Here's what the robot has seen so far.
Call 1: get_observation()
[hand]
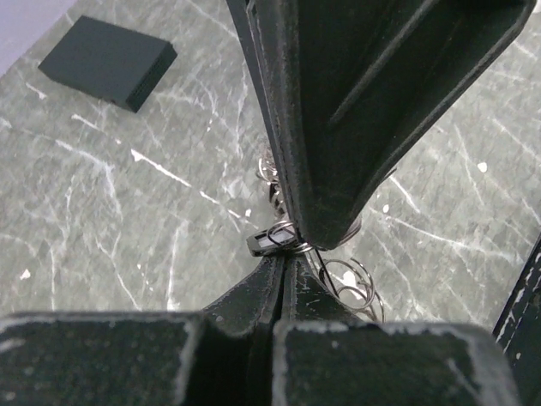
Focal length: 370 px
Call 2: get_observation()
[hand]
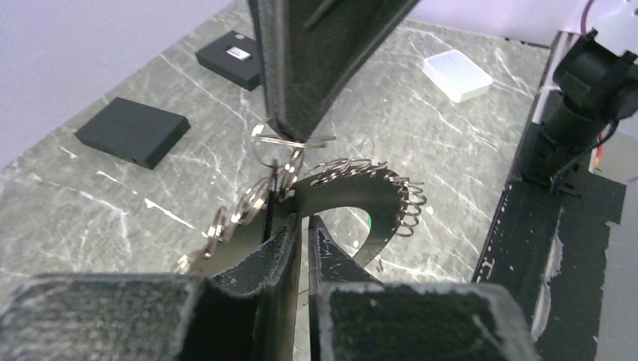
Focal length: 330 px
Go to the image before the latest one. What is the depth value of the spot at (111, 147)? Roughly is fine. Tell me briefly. Looks like 19 inches.
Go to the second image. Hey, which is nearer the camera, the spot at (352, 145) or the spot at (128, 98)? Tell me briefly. The closer one is the spot at (352, 145).
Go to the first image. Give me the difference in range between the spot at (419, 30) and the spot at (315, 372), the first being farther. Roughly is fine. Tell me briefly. 2 inches more distance.
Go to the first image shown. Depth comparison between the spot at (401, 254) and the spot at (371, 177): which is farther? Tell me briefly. The spot at (401, 254) is more distant.
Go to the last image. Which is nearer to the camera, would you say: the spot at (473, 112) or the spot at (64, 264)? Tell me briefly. The spot at (64, 264) is closer to the camera.
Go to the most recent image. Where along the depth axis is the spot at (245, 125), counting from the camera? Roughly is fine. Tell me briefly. Estimated at 21 inches.
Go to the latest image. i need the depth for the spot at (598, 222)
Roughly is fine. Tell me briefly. Roughly 15 inches.
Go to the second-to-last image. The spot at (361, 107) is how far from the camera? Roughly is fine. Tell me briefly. Approximately 4 inches.
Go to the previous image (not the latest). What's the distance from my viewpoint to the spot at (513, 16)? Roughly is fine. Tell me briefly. I'd say 3 inches.
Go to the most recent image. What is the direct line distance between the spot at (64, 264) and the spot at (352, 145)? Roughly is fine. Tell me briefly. My estimate is 17 inches.
